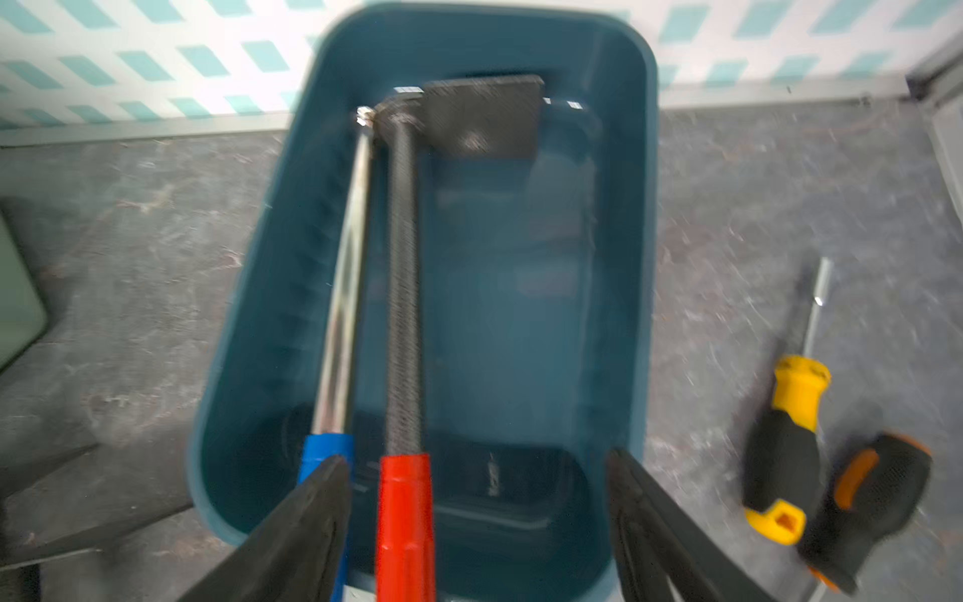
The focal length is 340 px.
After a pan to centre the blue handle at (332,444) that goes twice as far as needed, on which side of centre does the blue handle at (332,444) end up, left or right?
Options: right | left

right

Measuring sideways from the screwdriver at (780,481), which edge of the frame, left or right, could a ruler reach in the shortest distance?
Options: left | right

right

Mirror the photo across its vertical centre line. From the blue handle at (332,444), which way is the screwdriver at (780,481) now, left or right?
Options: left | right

left

